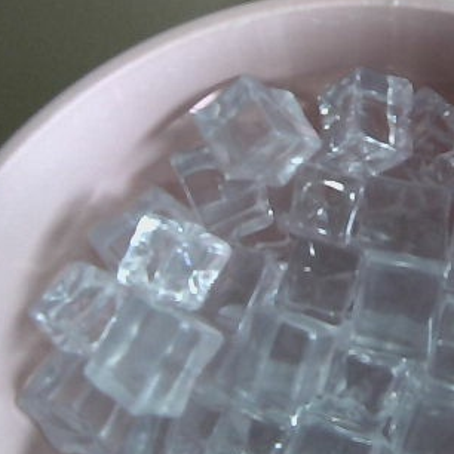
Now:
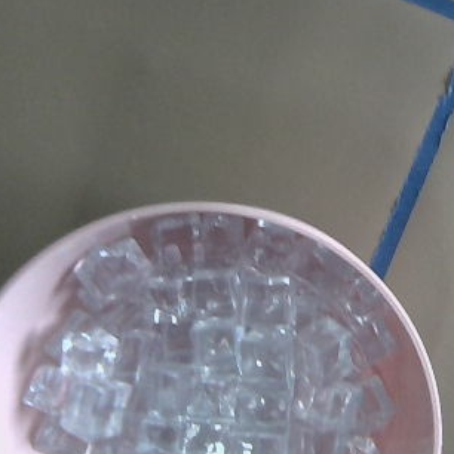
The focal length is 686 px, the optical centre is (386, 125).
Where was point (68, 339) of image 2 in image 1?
[146, 224]
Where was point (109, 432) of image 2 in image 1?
[161, 408]
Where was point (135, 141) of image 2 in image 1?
out of view
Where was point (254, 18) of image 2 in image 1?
out of view
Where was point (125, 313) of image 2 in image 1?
[253, 207]
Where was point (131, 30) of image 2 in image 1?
out of view
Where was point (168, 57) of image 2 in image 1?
out of view
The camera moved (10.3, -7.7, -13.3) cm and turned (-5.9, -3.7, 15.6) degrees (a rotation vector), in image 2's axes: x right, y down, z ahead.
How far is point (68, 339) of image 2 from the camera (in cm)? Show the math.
In image 1: (146, 224)
Lens distortion: small
With the camera's turn undone = (146, 224) rotated by (5.9, 3.7, -15.6) degrees = (222, 205)
Shift in x = 222 - 68 = 154 px
Pixels from centre = 222 - 386 = -164 px
Depth = (focal length · move right - pixels from centre · move ahead) / shift = (686 · 10.3 - (-164) · (-13.3)) / 154 = (7065.8 - 2181.2) / 154 = 4884.6 / 154 = 31.7 cm
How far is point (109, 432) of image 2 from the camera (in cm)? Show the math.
In image 1: (161, 408)
Lens distortion: small
With the camera's turn undone = (161, 408) rotated by (5.9, 3.7, -15.6) degrees = (286, 367)
Shift in x = 286 - 109 = 177 px
Pixels from centre = 286 - 386 = -100 px
Depth = (focal length · move right - pixels from centre · move ahead) / shift = (686 · 10.3 - (-100) · (-13.3)) / 177 = (7065.8 - 1330) / 177 = 5735.8 / 177 = 32.4 cm
